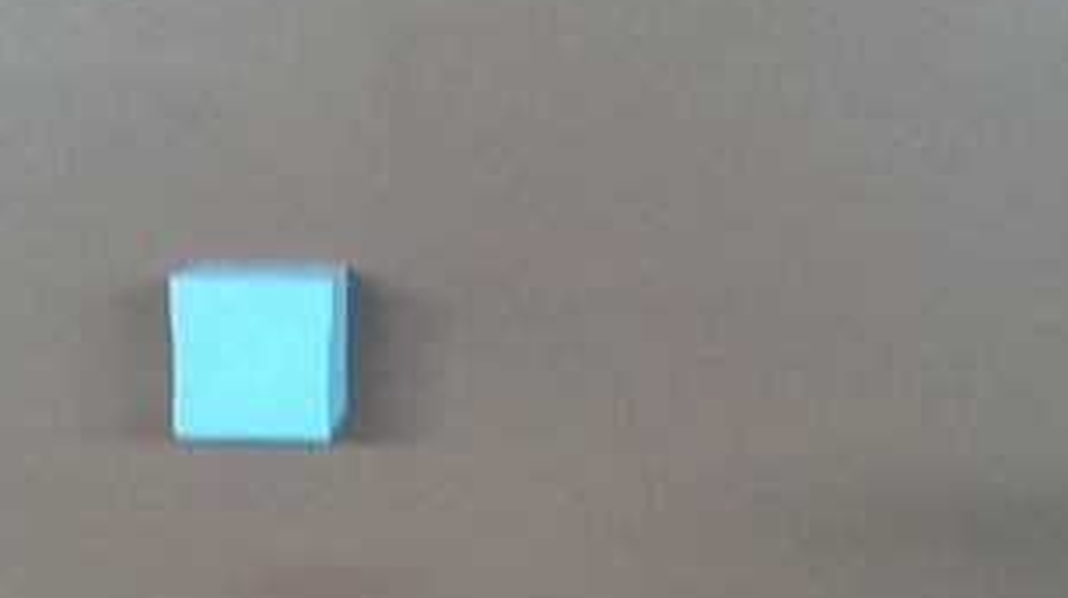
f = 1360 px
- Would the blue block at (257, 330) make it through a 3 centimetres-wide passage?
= Nope.
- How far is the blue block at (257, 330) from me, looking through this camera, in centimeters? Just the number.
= 49.3
